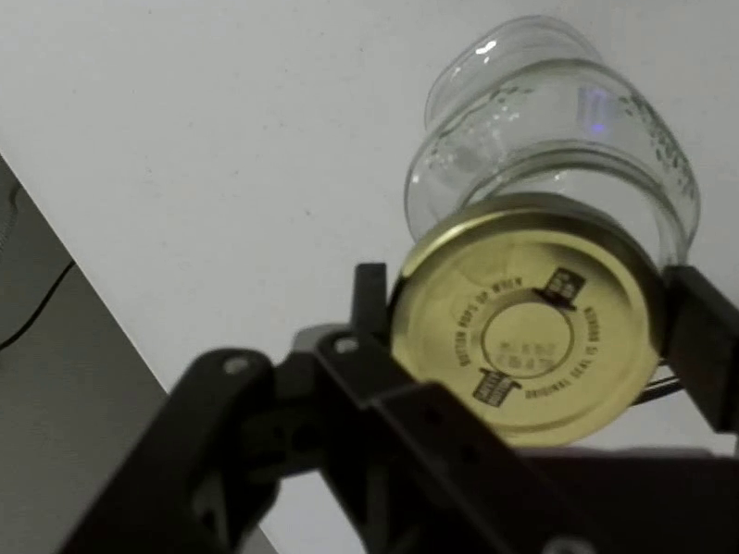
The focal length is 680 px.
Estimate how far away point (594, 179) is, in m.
0.182
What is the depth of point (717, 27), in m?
0.303
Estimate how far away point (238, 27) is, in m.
0.327
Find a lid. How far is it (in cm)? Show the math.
Position in the image: (529, 287)
Edges: (424, 237), (643, 387)
Size in pixels = √((643 − 424)² + (387 − 237)²) = 265 px
True size ≈ 6.5 cm
Distance = focal length × true size / size in pixels = 680 × 6.5 / 265 = 16.7 cm
